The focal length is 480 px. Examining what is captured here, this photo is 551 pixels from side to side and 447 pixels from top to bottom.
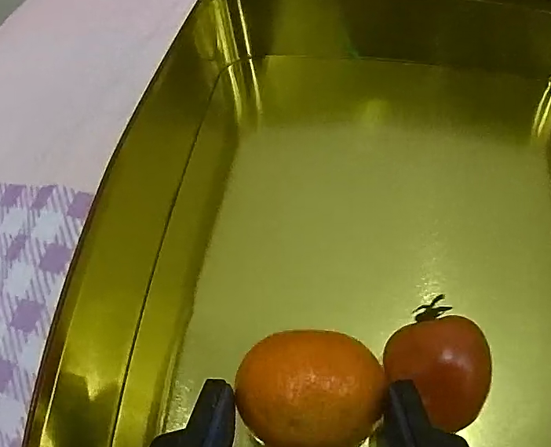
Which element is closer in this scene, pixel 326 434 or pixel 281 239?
pixel 326 434

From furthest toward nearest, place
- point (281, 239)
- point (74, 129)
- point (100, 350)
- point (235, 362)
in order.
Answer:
1. point (74, 129)
2. point (281, 239)
3. point (235, 362)
4. point (100, 350)

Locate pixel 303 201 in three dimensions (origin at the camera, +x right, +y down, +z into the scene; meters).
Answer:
(0.010, -0.008, 0.183)

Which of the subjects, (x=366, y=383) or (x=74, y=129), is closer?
(x=366, y=383)

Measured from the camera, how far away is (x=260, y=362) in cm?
11.9

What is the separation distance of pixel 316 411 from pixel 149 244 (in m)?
0.09

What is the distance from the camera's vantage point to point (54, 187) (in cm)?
21.0

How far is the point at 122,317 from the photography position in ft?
0.48

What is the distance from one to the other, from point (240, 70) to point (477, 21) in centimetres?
11.3

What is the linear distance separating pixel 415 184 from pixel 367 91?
55mm

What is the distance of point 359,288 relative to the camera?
0.531 feet

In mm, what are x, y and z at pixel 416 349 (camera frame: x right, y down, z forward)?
(38, 34, 124)

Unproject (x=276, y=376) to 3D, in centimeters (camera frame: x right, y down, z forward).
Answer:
(0.0, 3.7, 11.4)

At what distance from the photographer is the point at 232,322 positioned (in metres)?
0.16

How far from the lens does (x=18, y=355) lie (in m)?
0.17

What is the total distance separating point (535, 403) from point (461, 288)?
1.87 inches

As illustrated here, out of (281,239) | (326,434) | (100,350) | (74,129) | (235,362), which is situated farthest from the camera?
(74,129)

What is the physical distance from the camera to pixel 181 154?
184mm

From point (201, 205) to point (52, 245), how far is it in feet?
0.22

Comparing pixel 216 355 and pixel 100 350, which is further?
pixel 216 355

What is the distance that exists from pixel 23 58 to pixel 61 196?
0.15 metres

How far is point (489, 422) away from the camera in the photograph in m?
0.13

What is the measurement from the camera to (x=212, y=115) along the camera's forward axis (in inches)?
8.21
